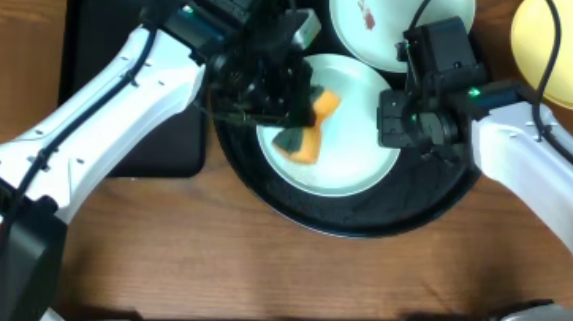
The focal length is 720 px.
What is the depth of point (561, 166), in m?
0.529
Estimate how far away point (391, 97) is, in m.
0.817
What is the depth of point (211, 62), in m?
0.570
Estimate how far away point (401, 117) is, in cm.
81.5
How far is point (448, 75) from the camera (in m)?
0.697
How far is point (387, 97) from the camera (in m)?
0.816
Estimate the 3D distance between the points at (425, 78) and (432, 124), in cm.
7.2
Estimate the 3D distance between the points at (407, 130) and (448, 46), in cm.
14.1
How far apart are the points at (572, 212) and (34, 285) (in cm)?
36.4
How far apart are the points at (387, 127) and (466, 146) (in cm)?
17.6
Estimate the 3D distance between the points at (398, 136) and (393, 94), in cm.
4.8
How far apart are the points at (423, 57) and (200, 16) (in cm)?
25.8
